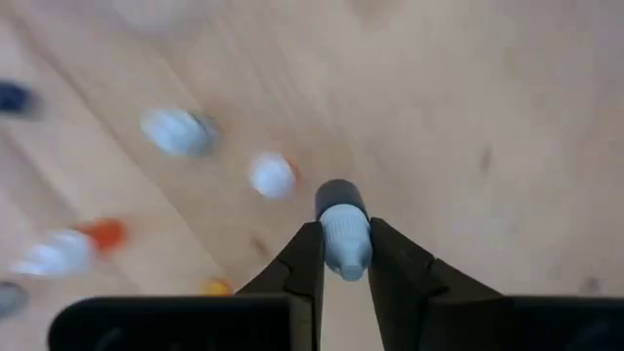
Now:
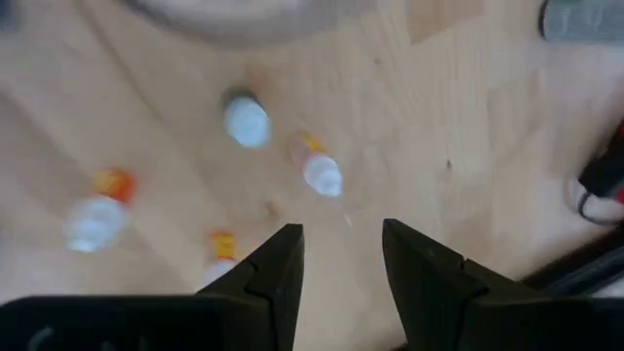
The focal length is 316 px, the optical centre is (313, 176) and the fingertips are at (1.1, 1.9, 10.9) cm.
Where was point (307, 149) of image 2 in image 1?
[283, 172]
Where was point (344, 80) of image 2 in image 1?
[299, 86]
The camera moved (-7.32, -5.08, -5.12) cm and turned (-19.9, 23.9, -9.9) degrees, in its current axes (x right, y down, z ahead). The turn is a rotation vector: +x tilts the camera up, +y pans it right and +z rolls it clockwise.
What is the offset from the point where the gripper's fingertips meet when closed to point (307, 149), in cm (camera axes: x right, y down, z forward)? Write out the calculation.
Same point in image 1: (283, 172)
Lens distortion: small
With the camera's turn undone = (283, 172) rotated by (19.9, -23.9, 9.9) degrees = (139, 26)
Parallax in x = 139 − 307 = -168 px
Pixels from centre = 139 − 313 = -174 px
Depth = (focal length × move right − pixels from centre × move ahead) ÷ parallax = (316 × (-7.32) − (-174) × (-5.12)) ÷ (-168) = (-2313.12 − 890.88) ÷ (-168) = -3204 ÷ (-168) = 19.1 cm
Right of the camera = (x − centre x) × depth ÷ focal length = (307 − 313) × 19.1 ÷ 316 = -0.4 cm
Down from the camera = (y − centre y) × depth ÷ focal length = (149 − 176) × 19.1 ÷ 316 = -1.6 cm
From the fingertips = (right, down, depth) − fingertips = (-0.4, -1.6, 19.1) − (1.1, 1.9, 10.9) = (-1.5, -3.5, 8.2) cm
Would closing now pinch that exact spot? no
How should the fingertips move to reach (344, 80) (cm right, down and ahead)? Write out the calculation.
Same point in image 1: (299, 86)
Lens distortion: small
With the camera's turn undone = (299, 86) rotated by (19.9, -23.9, 9.9) degrees = (171, -89)
Parallax in x = 171 − 344 = -173 px
Pixels from centre = 171 − 313 = -142 px
Depth = (focal length × move right − pixels from centre × move ahead) ÷ parallax = (316 × (-7.32) − (-142) × (-5.12)) ÷ (-173) = (-2313.12 − 727.04) ÷ (-173) = -3040.16 ÷ (-173) = 17.6 cm
Right of the camera = (x − centre x) × depth ÷ focal length = (344 − 313) × 17.6 ÷ 316 = 1.7 cm
Down from the camera = (y − centre y) × depth ÷ focal length = (80 − 176) × 17.6 ÷ 316 = -5.3 cm
From the fingertips = (right, down, depth) − fingertips = (1.7, -5.3, 17.6) − (1.1, 1.9, 10.9) = (0.6, -7.2, 6.7) cm
Would closing now pinch that exact spot? no
